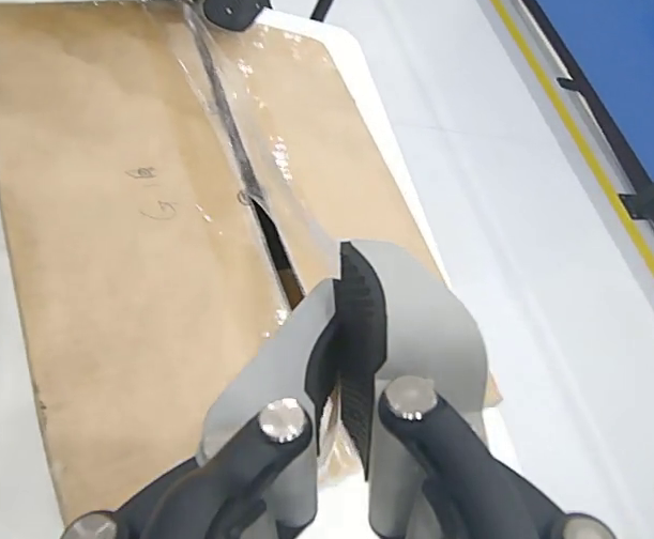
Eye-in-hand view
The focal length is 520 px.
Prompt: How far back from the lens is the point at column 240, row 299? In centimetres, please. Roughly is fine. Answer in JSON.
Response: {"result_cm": 26}

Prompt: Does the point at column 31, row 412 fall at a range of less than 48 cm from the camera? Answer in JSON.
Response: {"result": true}

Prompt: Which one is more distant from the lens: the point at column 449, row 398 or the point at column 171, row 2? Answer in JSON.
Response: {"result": "point at column 171, row 2"}

